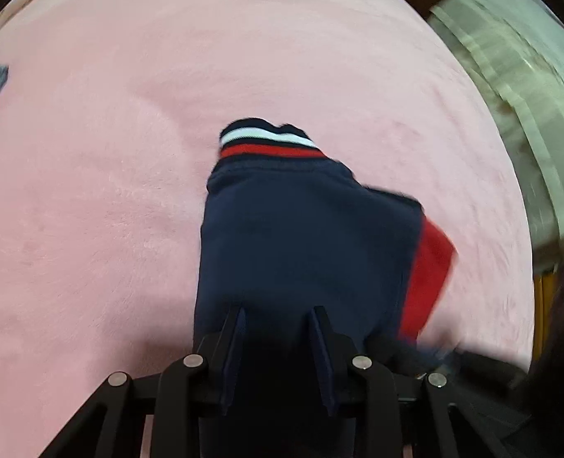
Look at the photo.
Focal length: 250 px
What's the distance from my viewpoint to the point at column 395, row 313? Round it.

15cm

What's the distance from my viewpoint to the point at column 396, row 356? Round it.

13cm

What's the distance from my viewpoint to the point at column 234, row 360? Round it.

8cm

What's the distance from my viewpoint to the point at column 166, row 350? Round it.

13cm

What's the distance from my viewpoint to the point at column 460, row 247? Round it.

23cm

What's the distance from my viewpoint to the point at column 117, row 154? Round it.

16cm

The point at column 460, row 247 is how far from the point at column 89, row 254? Round it.

34cm

